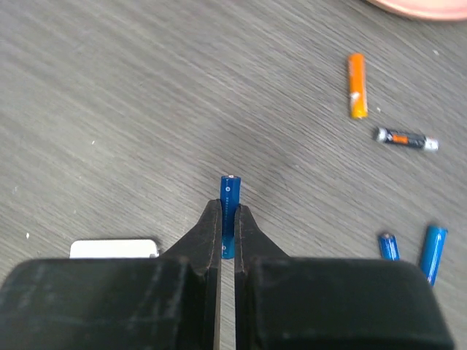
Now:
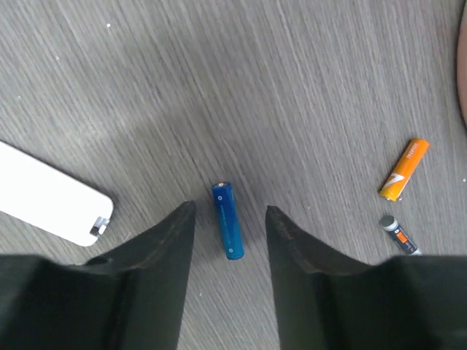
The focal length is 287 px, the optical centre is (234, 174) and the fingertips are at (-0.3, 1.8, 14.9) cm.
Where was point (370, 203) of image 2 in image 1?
[350, 130]
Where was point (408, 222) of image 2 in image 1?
[403, 122]
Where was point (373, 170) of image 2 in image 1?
[333, 104]
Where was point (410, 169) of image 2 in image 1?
[361, 83]
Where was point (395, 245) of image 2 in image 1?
[403, 147]
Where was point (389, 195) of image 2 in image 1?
[358, 114]
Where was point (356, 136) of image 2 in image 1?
[296, 91]
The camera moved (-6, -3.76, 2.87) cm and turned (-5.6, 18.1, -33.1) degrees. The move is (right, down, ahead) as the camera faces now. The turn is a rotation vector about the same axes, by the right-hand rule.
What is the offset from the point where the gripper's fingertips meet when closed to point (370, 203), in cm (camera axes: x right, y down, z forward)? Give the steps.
In image 1: (350, 130)
Lens distortion: small
With the camera's turn undone = (350, 130) rotated by (5.6, -18.1, 33.1) degrees = (271, 148)
Shift in x = 271 − 370 = -99 px
Pixels from centre = 271 − 234 = 37 px
Depth = (focal length × move right − pixels from centre × move ahead) / shift = (287 × (-6) − 37 × 2.87) / (-99) = (-1722 − 106.19) / (-99) = -1828.19 / (-99) = 18.5 cm
Right of the camera = (x − centre x) × depth / focal length = (370 − 234) × 18.5 / 287 = 8.8 cm
Down from the camera = (y − centre y) × depth / focal length = (203 − 174) × 18.5 / 287 = 1.9 cm
From the fingertips = (right, down, depth) − fingertips = (8.8, 1.9, 18.5) − (-0.3, 1.8, 14.9) = (9.1, 0.1, 3.6) cm
Between the fingers? no
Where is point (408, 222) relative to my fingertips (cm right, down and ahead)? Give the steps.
In image 1: (403, 122)
Lens distortion: small
With the camera's turn undone = (403, 122) rotated by (5.6, -18.1, 33.1) degrees = (310, 168)
Shift in x = 310 − 408 = -98 px
Pixels from centre = 310 − 234 = 76 px
Depth = (focal length × move right − pixels from centre × move ahead) / shift = (287 × (-6) − 76 × 2.87) / (-98) = (-1722 − 218.12) / (-98) = -1940.12 / (-98) = 19.8 cm
Right of the camera = (x − centre x) × depth / focal length = (408 − 234) × 19.8 / 287 = 12.0 cm
Down from the camera = (y − centre y) × depth / focal length = (222 − 174) × 19.8 / 287 = 3.3 cm
From the fingertips = (right, down, depth) − fingertips = (12.0, 3.3, 19.8) − (-0.3, 1.8, 14.9) = (12.3, 1.5, 4.9) cm
Between the fingers? no
